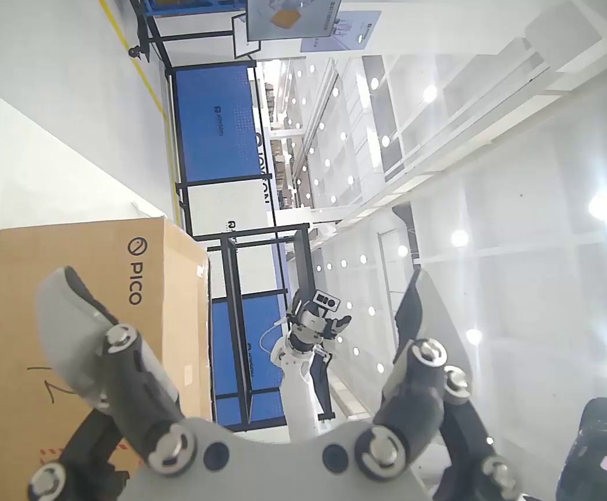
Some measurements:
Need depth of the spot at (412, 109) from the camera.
Approximately 5.44 m
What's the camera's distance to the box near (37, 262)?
Approximately 0.22 m
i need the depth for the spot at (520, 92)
Approximately 3.96 m
